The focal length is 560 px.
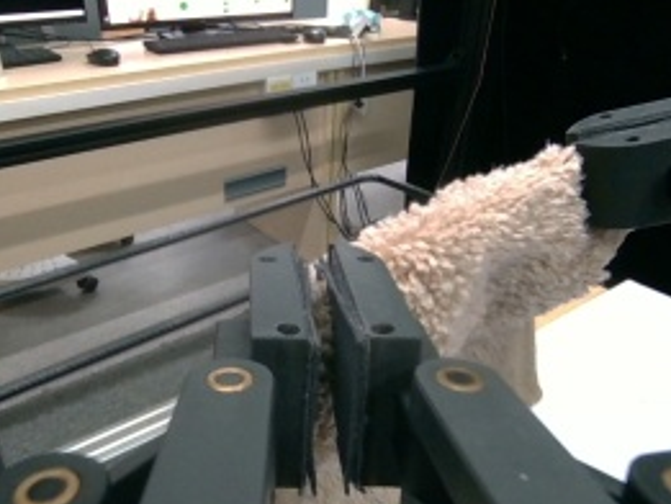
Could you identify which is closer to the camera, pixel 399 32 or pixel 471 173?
pixel 471 173

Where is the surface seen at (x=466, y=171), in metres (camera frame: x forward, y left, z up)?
(1.634, -0.357, 0.226)

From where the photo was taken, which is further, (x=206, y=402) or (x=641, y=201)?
(x=641, y=201)

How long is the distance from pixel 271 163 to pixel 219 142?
0.195m

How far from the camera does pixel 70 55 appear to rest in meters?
1.412

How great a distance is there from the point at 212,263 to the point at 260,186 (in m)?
0.434

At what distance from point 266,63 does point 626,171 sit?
1406mm

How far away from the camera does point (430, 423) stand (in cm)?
6.8

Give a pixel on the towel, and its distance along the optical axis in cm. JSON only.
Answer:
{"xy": [482, 253], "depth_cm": 14.3}

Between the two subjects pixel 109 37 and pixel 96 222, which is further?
pixel 109 37

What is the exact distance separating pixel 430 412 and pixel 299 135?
5.321 ft

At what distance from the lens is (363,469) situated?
84 millimetres

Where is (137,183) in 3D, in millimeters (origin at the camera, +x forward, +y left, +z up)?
(1377, 509, 175)

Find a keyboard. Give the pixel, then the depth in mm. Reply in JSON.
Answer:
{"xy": [224, 37], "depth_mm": 1598}

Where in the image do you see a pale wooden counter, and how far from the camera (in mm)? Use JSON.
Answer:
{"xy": [96, 78], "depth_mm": 1190}

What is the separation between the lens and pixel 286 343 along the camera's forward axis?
80 millimetres

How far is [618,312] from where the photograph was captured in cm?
67.3

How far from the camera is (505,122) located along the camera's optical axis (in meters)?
1.625

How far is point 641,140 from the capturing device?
0.479ft

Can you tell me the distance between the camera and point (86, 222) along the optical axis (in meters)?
1.320
